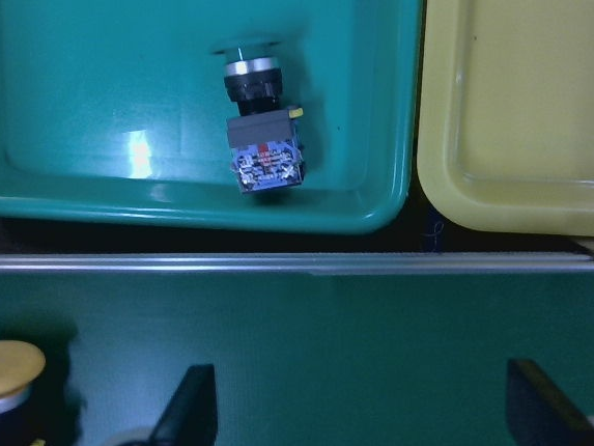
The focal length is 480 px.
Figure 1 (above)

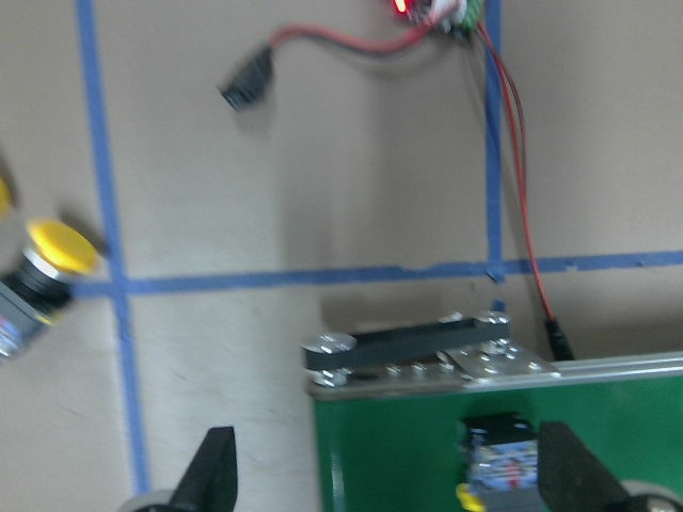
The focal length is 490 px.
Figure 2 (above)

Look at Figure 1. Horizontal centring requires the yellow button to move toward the right.
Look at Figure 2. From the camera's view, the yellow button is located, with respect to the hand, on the left.
